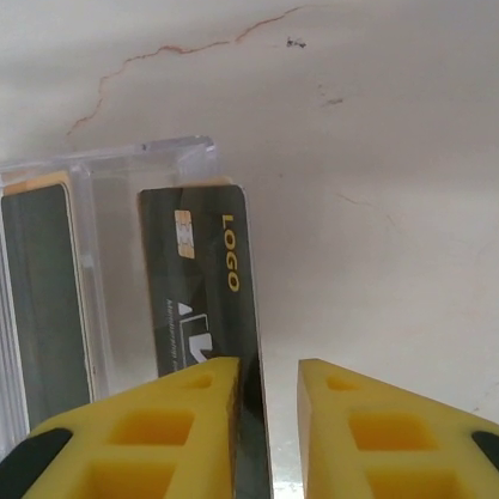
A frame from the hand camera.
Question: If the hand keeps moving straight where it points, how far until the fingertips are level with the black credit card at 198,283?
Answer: 2.4 cm

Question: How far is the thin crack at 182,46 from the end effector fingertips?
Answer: 11.7 cm

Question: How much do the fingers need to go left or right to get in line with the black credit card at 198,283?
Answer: left: 1.7 cm

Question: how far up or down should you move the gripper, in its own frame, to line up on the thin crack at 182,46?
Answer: up: 5.1 cm

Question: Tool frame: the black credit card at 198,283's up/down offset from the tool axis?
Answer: up: 0.7 cm

